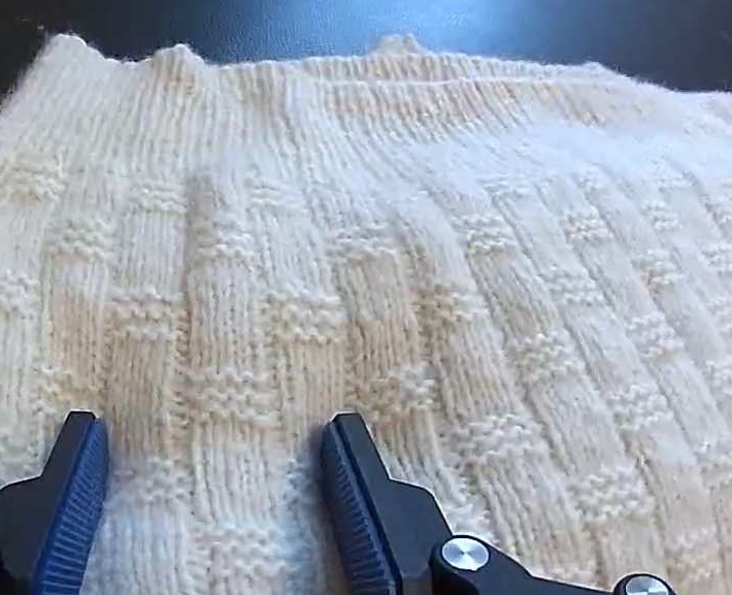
Operator: How far is point x=325, y=515 from where the picture was taken?
Robot: ~12.6 cm
Operator: Looking at this photo, what's the depth of point x=486, y=447?
Robot: ~14.3 cm
Operator: Does point x=319, y=88 appear closer to the camera than point x=425, y=309 in this picture?
Robot: no
Operator: Is point x=412, y=103 nearer the camera than point x=184, y=263, or is it the reverse?
Robot: point x=184, y=263
Operator: Report the depth value at point x=544, y=246.
Robot: ~18.7 cm
